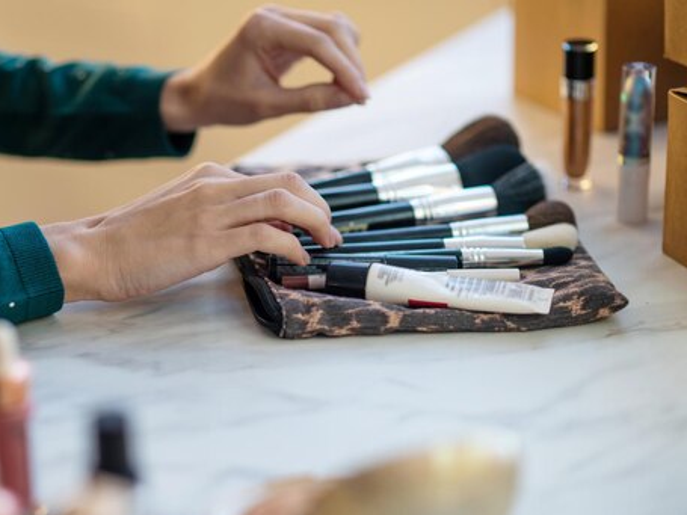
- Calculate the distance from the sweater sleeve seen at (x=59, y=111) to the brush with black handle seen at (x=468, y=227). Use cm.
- Somewhere around 35.6 cm.
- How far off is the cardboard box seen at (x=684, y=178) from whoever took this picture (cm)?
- Depth: 107.7 cm.
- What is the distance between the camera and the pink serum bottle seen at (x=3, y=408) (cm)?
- Looks like 79.1 cm.
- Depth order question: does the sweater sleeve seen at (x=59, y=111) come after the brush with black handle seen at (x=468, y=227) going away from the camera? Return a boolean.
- true
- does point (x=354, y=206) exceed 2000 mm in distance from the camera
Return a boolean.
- false
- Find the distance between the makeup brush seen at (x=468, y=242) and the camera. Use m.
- Somewhere near 1.066 m.
